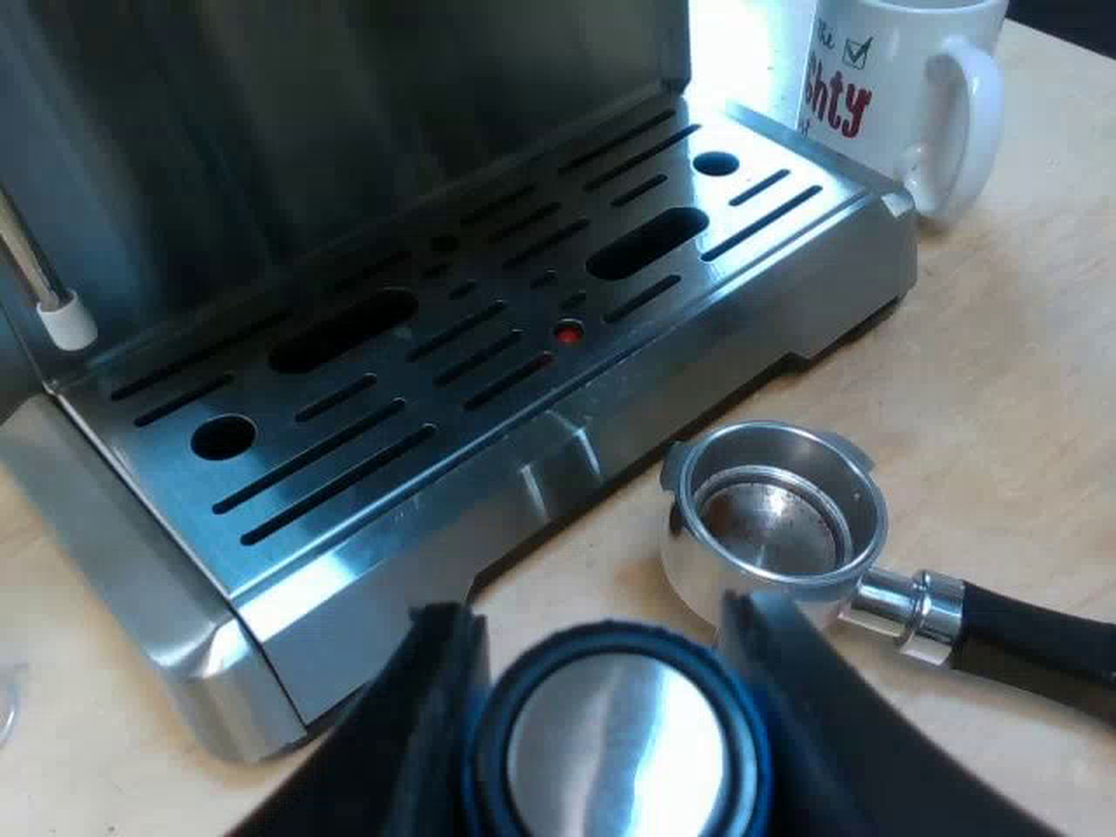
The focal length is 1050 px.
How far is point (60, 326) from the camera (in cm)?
31.3
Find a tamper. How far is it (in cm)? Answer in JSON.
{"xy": [611, 750], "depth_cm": 8.8}
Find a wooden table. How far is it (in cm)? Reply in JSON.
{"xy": [1012, 349], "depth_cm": 43.3}
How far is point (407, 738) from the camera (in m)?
0.09
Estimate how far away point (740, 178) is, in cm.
41.7
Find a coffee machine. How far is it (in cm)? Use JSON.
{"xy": [349, 140], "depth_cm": 37.1}
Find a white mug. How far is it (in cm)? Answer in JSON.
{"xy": [907, 88], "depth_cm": 45.6}
